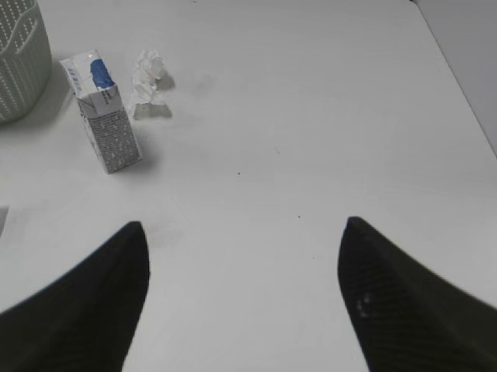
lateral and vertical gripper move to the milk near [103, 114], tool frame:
left 12.3 centimeters / down 2.2 centimeters
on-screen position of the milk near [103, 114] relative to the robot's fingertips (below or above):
above
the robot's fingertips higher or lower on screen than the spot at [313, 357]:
higher
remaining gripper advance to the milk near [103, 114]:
23.7 centimeters
